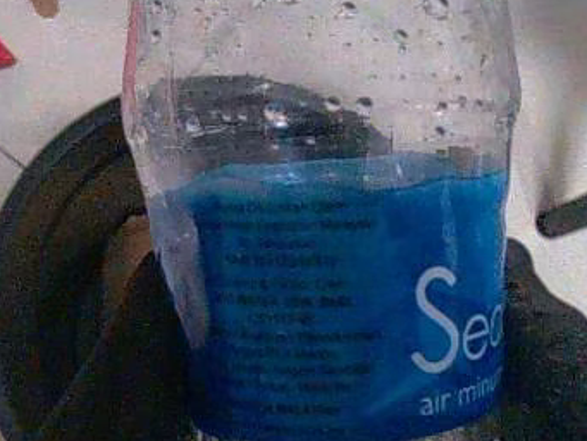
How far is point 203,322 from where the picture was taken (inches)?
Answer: About 2.8 in
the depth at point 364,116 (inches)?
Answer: About 2.7 in
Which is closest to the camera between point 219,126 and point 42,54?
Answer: Point 219,126
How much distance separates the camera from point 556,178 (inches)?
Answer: About 27.5 in
